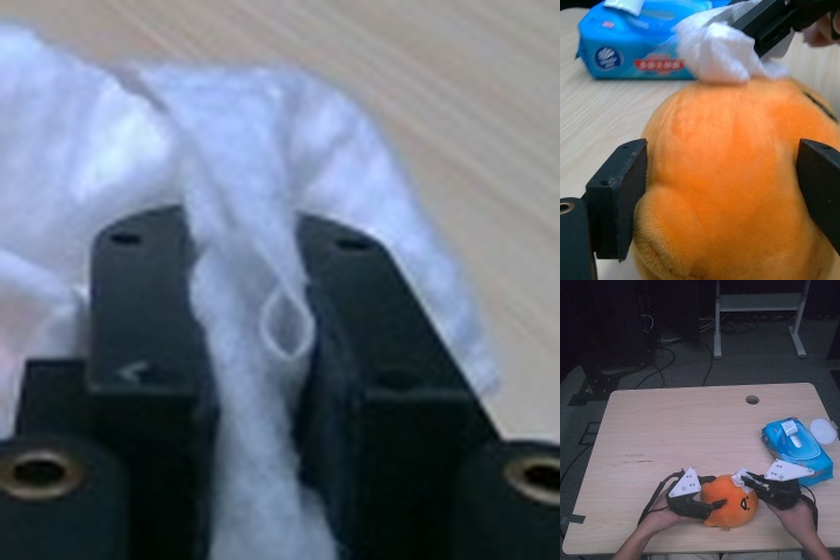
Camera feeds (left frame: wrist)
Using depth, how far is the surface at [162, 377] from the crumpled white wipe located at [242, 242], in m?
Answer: About 0.025 m.
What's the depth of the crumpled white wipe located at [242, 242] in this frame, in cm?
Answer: About 9.9 cm.
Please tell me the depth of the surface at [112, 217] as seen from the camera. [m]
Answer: About 0.110 m.
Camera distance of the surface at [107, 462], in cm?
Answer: About 7.0 cm.
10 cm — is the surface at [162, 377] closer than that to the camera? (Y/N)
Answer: Y.
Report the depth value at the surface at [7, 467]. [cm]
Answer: About 6.9 cm.
